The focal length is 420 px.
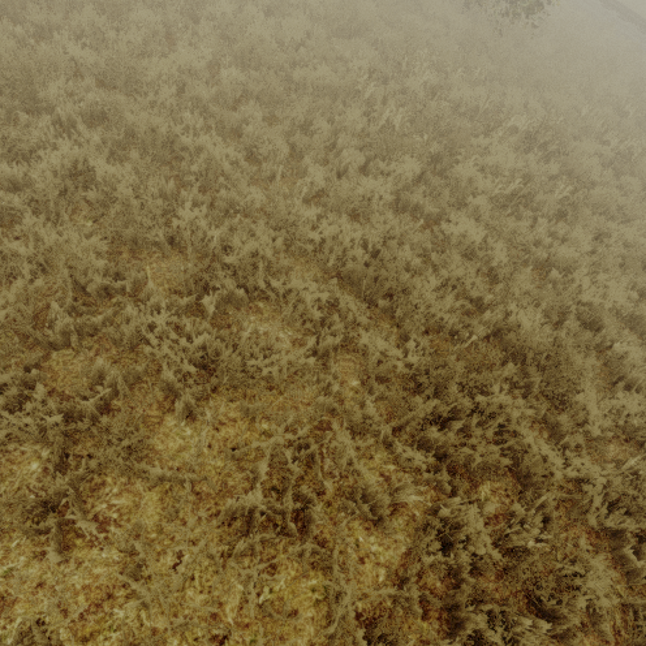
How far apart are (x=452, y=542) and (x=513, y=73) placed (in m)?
10.5

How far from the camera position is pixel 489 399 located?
4312 mm

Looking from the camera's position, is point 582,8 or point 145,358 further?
point 582,8

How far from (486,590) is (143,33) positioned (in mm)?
8156

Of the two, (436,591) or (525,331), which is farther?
(525,331)

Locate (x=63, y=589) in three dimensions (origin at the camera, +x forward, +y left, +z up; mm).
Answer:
(2894, 1672, -1734)

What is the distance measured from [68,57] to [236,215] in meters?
3.16

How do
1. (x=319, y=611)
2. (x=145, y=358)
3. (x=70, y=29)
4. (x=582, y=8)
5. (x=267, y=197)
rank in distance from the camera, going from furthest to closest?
(x=582, y=8) → (x=70, y=29) → (x=267, y=197) → (x=145, y=358) → (x=319, y=611)

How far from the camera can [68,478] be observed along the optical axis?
3007 mm

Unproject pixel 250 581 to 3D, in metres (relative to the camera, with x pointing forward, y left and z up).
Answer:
(2.92, 0.48, -1.77)

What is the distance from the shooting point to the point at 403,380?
451cm

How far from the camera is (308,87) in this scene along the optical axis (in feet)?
23.4

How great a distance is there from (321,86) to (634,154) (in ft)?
24.0

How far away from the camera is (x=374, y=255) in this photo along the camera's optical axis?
5523 mm

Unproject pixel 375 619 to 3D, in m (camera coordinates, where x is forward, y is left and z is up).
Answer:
(3.20, -0.42, -2.28)

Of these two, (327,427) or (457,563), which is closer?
(457,563)

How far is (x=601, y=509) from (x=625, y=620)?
0.98 metres

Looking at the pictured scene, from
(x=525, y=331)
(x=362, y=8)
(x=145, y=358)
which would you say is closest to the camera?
(x=145, y=358)

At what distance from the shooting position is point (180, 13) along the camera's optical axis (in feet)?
25.4

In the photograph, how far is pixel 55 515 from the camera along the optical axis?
3161 millimetres

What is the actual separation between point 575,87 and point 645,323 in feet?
28.2

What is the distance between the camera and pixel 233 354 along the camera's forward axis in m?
3.60

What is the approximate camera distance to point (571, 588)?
11.4 ft
